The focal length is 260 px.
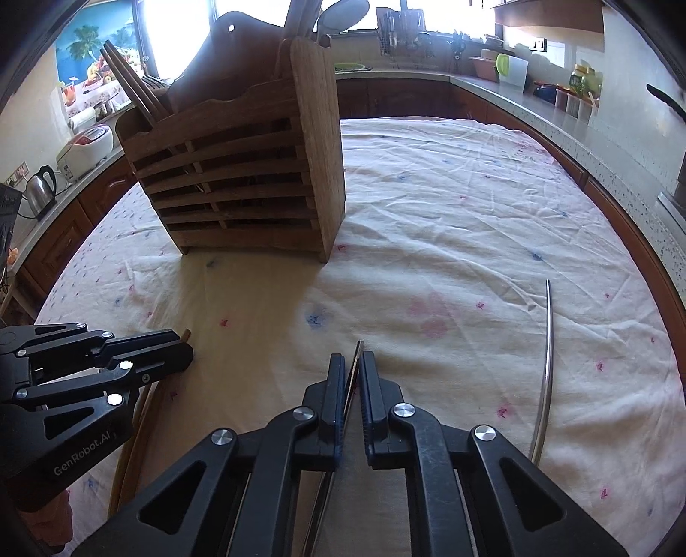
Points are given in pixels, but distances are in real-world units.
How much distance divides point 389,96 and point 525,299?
107.4 cm

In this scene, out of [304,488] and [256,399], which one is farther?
[256,399]

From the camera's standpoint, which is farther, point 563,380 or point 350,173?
point 350,173

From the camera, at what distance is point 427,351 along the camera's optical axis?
0.12 meters

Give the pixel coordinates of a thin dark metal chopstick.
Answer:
(354,363)

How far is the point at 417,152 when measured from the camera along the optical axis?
0.857ft

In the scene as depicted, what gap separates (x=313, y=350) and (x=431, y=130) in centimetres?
34.6

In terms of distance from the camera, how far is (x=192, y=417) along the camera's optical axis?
10.6 cm

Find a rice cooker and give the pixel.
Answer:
(86, 145)

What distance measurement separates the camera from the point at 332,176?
0.15 m

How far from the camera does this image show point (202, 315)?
146 millimetres

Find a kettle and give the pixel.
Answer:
(40, 188)

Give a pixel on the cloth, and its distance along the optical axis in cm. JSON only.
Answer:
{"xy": [450, 214], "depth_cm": 18.5}

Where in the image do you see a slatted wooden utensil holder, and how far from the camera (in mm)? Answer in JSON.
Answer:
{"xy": [239, 172], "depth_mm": 122}

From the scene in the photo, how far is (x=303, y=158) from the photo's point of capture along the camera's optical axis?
0.367ft

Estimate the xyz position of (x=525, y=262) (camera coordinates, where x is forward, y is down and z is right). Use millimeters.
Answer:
(149, -21, 120)

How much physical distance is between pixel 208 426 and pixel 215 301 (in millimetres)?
79

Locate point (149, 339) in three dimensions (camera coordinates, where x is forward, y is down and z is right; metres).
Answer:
(0.109, 0.024, -0.105)

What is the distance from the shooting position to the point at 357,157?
25.8 centimetres

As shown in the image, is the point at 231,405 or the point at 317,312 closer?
the point at 231,405

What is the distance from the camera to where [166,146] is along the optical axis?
110 mm

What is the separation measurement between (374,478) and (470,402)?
5.3cm
